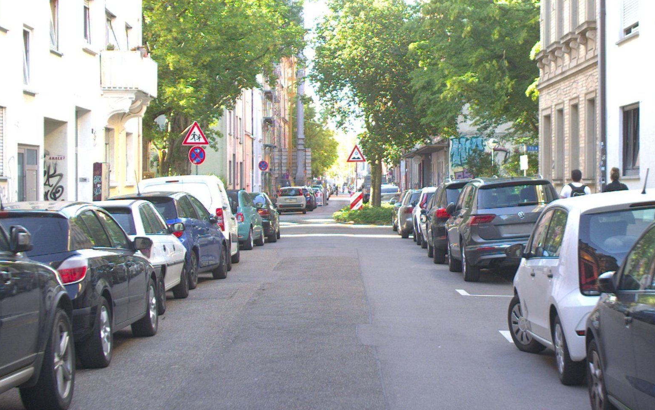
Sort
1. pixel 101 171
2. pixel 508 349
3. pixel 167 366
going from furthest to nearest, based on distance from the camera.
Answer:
pixel 101 171 → pixel 508 349 → pixel 167 366

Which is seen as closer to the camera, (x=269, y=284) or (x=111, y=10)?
(x=269, y=284)

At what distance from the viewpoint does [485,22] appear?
151 ft

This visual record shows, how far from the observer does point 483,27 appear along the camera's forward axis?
46081 mm

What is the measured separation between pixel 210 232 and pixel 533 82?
26.4 m

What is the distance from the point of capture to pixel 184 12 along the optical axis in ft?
164

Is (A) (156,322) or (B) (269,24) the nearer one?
(A) (156,322)

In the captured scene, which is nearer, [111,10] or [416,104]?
[111,10]

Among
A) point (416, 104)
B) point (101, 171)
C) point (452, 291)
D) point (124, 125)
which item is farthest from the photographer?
point (416, 104)

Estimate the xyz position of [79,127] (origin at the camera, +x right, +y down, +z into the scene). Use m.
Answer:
(-5.72, -1.77, 33.57)

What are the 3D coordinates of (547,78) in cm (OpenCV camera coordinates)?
(706, -403, 4644)

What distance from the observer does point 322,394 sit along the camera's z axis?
10.5m

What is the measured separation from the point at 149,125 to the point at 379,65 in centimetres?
1583

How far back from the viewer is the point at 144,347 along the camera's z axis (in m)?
14.1

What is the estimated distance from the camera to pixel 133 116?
135 ft

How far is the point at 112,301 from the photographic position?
1215cm

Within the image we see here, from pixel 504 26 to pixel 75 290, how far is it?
37830 mm

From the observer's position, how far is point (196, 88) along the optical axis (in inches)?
1865

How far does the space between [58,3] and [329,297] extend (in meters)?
14.3

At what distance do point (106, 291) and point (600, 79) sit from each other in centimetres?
2297

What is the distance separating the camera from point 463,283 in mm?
22507

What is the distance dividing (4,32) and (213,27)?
96.4 ft

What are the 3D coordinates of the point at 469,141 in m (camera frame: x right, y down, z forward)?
(7.52, -3.34, 76.89)
